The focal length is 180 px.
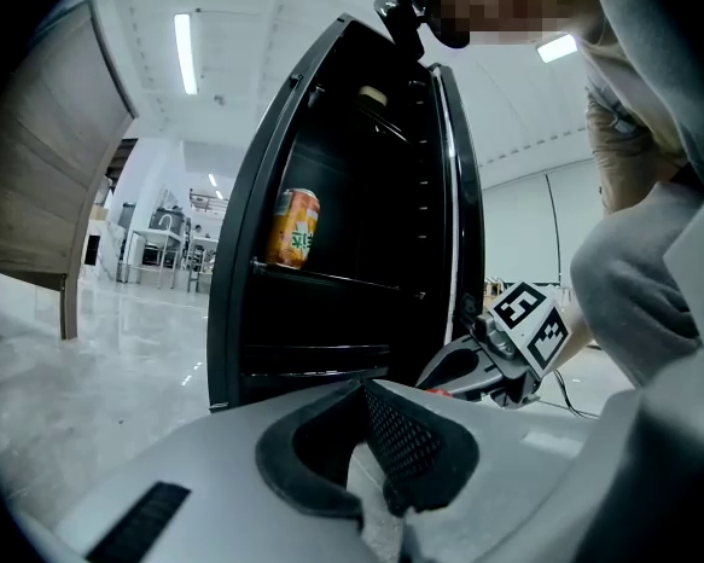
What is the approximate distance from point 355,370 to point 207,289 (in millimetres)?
3223

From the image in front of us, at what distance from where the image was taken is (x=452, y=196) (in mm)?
333

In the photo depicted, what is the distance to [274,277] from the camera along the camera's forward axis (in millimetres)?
227

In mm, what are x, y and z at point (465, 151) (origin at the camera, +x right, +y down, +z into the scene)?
(252, -298, 321)

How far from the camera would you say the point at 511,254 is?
8.188 ft

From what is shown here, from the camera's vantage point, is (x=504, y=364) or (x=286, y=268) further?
(x=286, y=268)

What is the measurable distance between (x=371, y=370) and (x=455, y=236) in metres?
0.299

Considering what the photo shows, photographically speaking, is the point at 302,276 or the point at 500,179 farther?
the point at 500,179

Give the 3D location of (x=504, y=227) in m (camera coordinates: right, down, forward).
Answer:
(2.731, -1.003, 2.633)

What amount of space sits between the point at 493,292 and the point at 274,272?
297.7cm

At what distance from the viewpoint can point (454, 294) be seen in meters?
0.320

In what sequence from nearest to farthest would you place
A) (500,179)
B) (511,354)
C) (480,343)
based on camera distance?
(511,354), (480,343), (500,179)

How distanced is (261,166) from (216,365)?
219 millimetres

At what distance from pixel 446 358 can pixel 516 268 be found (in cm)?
341.8

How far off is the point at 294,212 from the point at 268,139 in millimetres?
96

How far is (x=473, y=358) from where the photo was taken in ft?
0.622

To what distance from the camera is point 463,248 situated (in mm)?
317

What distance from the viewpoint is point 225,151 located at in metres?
2.986

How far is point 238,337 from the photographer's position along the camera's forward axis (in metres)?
0.167

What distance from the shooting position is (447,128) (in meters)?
0.348

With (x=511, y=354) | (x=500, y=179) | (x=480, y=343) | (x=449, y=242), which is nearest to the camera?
(x=511, y=354)

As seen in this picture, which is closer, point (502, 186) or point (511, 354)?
point (511, 354)

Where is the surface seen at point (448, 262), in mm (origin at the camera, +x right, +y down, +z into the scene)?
(185, -37, 324)
